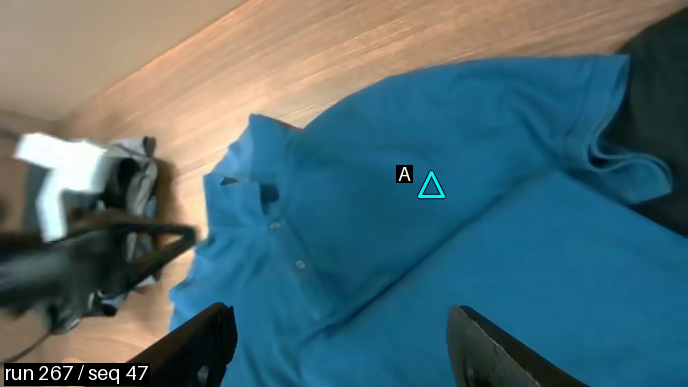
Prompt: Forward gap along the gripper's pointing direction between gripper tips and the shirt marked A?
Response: 9.9 inches forward.

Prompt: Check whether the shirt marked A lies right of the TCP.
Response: yes

